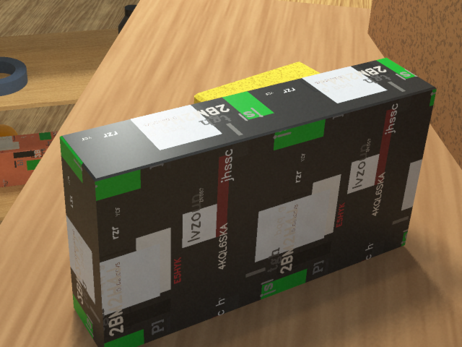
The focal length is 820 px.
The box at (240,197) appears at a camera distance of 347 mm.
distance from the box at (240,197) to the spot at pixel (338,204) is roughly 59 mm
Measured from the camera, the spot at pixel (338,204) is 383 mm away.
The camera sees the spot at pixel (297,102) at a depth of 360 mm.
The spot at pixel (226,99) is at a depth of 359 mm.
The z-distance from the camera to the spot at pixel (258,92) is 366 mm.
